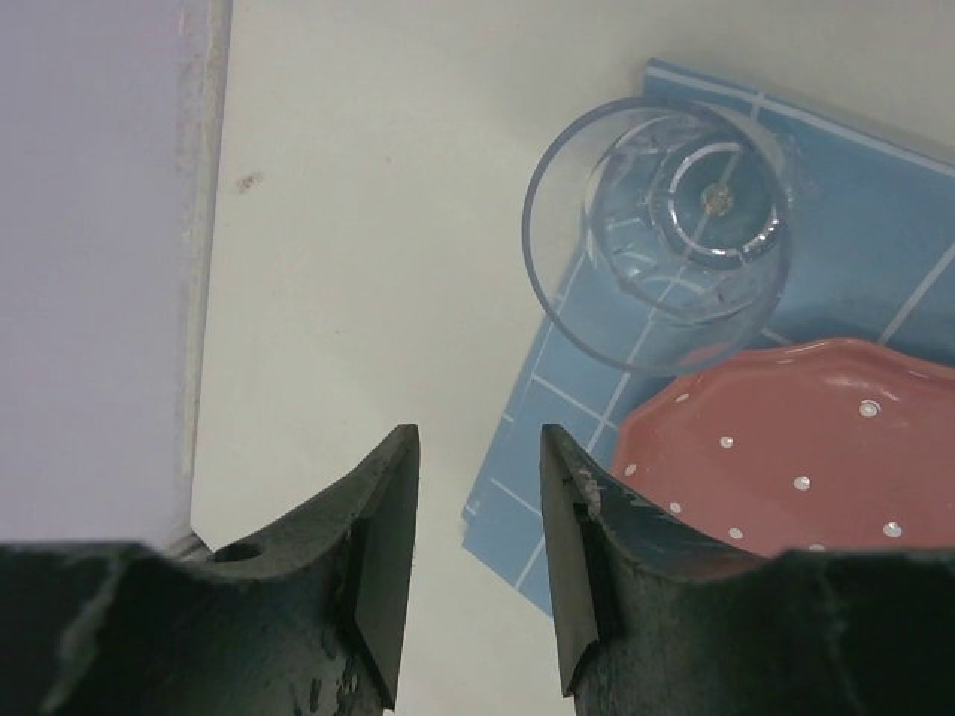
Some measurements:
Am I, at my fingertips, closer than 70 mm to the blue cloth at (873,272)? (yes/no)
No.

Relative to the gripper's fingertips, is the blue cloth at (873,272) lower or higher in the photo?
Higher.

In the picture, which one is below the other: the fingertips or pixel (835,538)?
Pixel (835,538).

